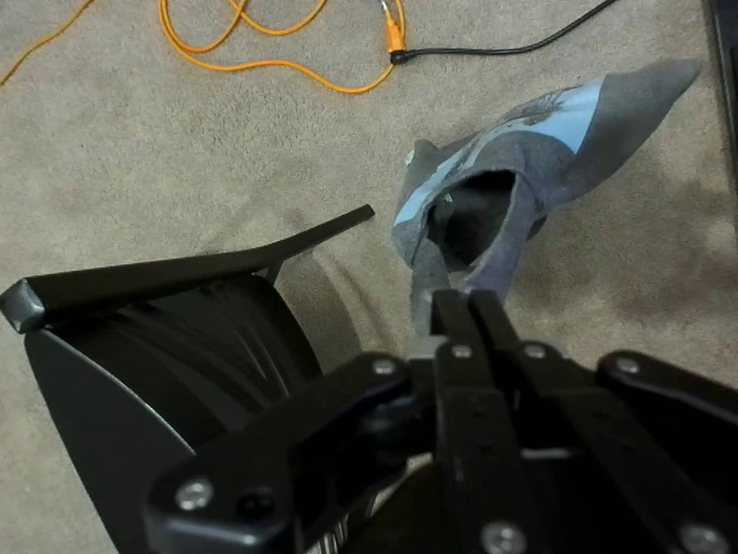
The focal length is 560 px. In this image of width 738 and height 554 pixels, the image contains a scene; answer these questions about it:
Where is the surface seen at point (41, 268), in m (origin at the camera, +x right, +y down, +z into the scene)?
(-0.806, -0.020, 1.390)

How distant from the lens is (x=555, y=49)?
3.386 ft

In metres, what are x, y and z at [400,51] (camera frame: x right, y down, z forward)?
(0.061, -0.429, 1.077)

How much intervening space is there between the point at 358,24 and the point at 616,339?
797mm

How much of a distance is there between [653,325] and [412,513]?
114.0 centimetres

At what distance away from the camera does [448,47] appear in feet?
3.526

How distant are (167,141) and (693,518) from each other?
51.46 inches

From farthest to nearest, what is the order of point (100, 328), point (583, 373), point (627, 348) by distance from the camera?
1. point (627, 348)
2. point (100, 328)
3. point (583, 373)

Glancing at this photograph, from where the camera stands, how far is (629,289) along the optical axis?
3.556 ft

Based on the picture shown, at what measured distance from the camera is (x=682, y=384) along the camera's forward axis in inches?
4.47

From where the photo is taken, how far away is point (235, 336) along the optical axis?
0.531 m

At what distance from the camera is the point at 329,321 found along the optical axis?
1250 millimetres

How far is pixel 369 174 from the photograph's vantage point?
3.805 feet

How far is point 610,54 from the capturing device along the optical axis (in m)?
1.013

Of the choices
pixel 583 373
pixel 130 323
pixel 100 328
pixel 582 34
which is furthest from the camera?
pixel 582 34

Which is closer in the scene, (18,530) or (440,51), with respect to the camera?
(440,51)

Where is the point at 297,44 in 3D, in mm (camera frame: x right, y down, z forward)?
(-143, -467, 1132)

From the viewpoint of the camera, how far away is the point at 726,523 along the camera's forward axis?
0.072 metres

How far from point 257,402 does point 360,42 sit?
0.854 meters

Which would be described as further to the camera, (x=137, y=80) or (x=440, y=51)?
(x=137, y=80)

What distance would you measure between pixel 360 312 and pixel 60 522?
108.1 cm

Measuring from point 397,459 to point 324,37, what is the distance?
1.123 m
